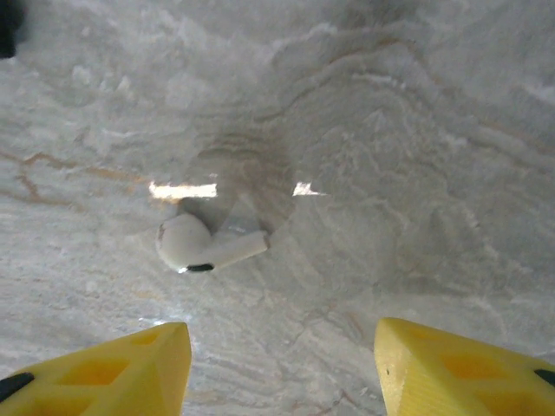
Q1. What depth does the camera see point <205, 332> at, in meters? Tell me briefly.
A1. From where the picture was taken, point <205, 332> is about 0.133 meters away.

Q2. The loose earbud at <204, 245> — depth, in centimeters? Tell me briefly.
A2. The z-distance from the camera to the loose earbud at <204, 245> is 9.8 centimeters.

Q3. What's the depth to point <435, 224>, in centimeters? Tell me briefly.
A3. Relative to the camera, point <435, 224> sits at a depth of 8.8 centimeters.

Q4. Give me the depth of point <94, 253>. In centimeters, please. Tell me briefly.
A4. The estimated depth of point <94, 253> from the camera is 12.1 centimeters.

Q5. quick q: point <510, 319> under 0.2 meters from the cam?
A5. yes

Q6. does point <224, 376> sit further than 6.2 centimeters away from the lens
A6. yes

